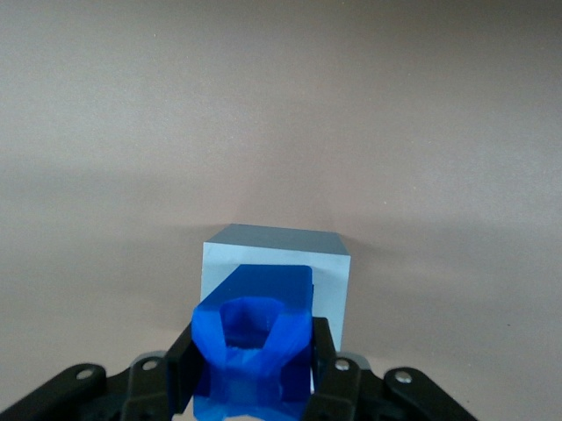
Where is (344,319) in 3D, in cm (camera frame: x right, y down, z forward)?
(5.1, 9.3, 28.9)

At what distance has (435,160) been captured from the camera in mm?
271

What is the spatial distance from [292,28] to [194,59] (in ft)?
0.27

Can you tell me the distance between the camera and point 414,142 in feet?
0.89

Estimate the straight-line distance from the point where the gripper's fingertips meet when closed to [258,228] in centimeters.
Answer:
12.5

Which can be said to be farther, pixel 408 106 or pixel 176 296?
pixel 176 296

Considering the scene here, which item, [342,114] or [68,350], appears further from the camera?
[68,350]

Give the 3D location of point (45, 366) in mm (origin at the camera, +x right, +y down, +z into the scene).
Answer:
(-217, 141, 303)

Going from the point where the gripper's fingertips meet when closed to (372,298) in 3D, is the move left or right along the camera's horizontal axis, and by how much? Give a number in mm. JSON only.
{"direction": "right", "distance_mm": 84}

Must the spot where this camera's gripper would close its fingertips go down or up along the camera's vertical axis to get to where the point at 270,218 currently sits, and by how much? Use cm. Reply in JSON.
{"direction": "up", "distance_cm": 4.7}

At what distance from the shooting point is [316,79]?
0.27m

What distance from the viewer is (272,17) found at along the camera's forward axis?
26.3 centimetres

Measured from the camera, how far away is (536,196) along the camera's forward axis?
0.892 feet

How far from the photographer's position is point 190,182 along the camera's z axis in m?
0.28

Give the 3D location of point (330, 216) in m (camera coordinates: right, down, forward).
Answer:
(0.038, 0.004, 0.279)

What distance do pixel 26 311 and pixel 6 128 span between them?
0.525 ft

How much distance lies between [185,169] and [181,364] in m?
0.19

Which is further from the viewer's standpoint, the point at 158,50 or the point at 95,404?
the point at 158,50

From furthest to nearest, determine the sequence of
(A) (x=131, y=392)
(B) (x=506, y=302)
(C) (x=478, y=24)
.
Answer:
1. (B) (x=506, y=302)
2. (C) (x=478, y=24)
3. (A) (x=131, y=392)

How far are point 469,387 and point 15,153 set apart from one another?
1.436 feet

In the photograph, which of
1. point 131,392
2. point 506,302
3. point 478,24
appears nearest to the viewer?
point 131,392

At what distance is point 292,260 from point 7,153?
262 millimetres

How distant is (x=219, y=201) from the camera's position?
28.1 centimetres

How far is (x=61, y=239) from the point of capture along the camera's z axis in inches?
11.38

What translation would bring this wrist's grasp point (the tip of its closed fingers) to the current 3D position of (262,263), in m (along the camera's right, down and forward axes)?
(-0.004, -0.021, 0.051)

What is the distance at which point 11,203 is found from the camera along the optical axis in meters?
0.29

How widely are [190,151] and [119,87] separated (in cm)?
7.7
